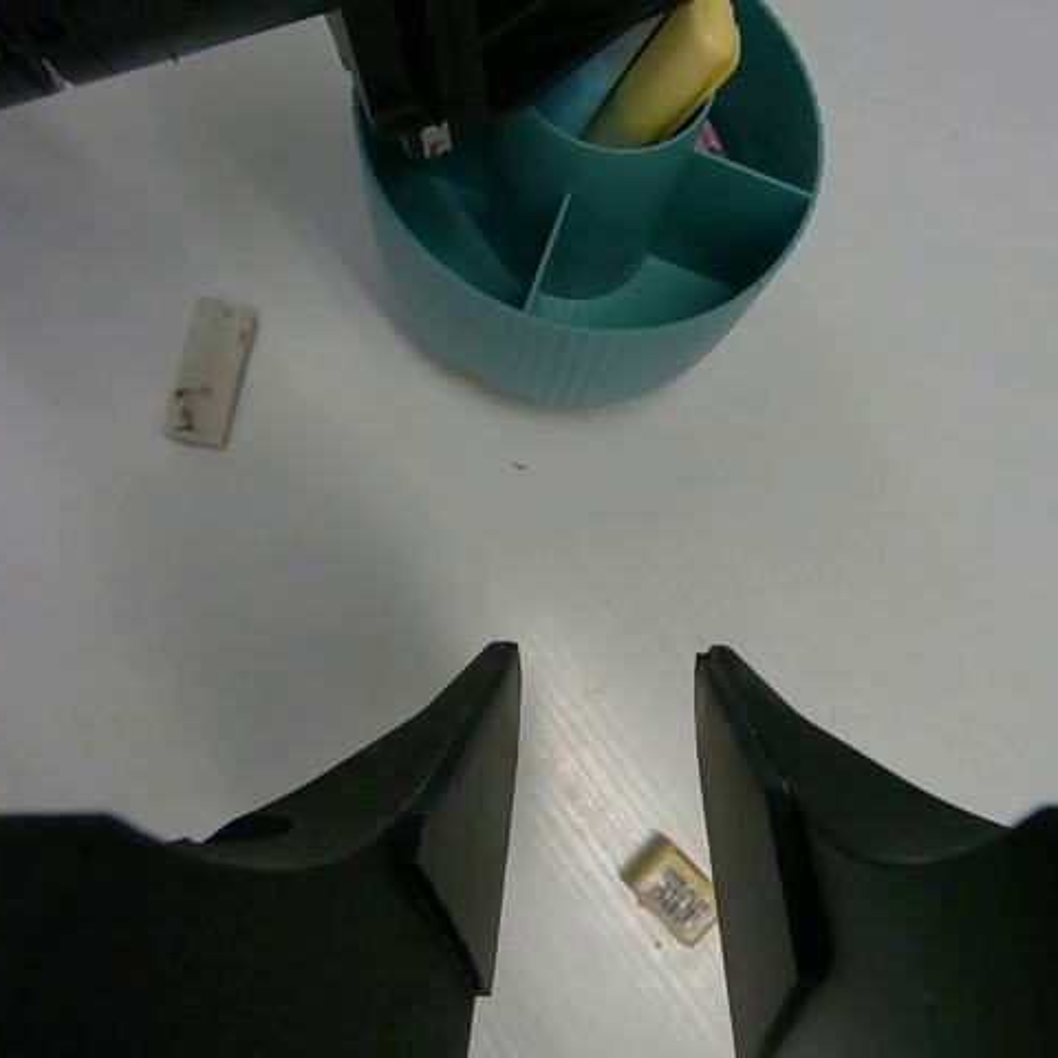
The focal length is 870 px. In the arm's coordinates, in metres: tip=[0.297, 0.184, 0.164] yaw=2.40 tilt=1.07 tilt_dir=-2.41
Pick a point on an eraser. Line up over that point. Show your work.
Eraser: pixel (671, 893)
Where the gripper would land: (527, 695)
Offset right in the image ≈ 0.053 m
Offset up in the image ≈ -0.072 m
Image right, in the arm's axes = (cos(yaw), sin(yaw)) = (cos(2.40), sin(2.40)) = (-0.737, 0.675)
Image up, in the arm's axes = (-sin(yaw), cos(yaw)) = (-0.675, -0.737)
Move = offset right × image right + offset up × image up = 0.053 × (-0.737, 0.675) + (-0.072) × (-0.675, -0.737) = (0.010, 0.089) m
New position = tip + move = (0.297, 0.184) + (0.010, 0.089) = (0.307, 0.273) m
Distance to move = √(0.010² + 0.089²) = 0.090 m
Lined up already (within 0.02 m)? 0.090 ≥ 0.02, so no
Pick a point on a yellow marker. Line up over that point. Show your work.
Yellow marker: pixel (673, 62)
Where the gripper would land: (527, 695)
Offset right in the image ≈ 0.028 m
Offset up in the image ≈ 0.167 m
Image right, in the arm's axes = (cos(yaw), sin(yaw)) = (cos(2.40), sin(2.40)) = (-0.737, 0.675)
Image up, in the arm's axes = (-sin(yaw), cos(yaw)) = (-0.675, -0.737)
Move = offset right × image right + offset up × image up = 0.028 × (-0.737, 0.675) + 0.167 × (-0.675, -0.737) = (-0.133, -0.104) m
New position = tip + move = (0.297, 0.184) + (-0.133, -0.104) = (0.164, 0.080) m
Distance to move = √((-0.133)² + (-0.104)²) = 0.169 m
Lined up already (within 0.02 m)? 0.169 ≥ 0.02, so no
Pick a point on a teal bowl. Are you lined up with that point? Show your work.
Teal bowl: pixel (607, 355)
Where the gripper would land: (527, 695)
Offset right in the image ≈ 0.018 m
Offset up in the image ≈ 0.103 m
Image right, in the arm's axes = (cos(yaw), sin(yaw)) = (cos(2.40), sin(2.40)) = (-0.737, 0.675)
Image up, in the arm's axes = (-sin(yaw), cos(yaw)) = (-0.675, -0.737)
Move = offset right × image right + offset up × image up = 0.018 × (-0.737, 0.675) + 0.103 × (-0.675, -0.737) = (-0.083, -0.064) m
New position = tip + move = (0.297, 0.184) + (-0.083, -0.064) = (0.214, 0.120) m
Distance to move = √((-0.083)² + (-0.064)²) = 0.105 m
Lined up (within 0.02 m)? 0.105 ≥ 0.02, so no
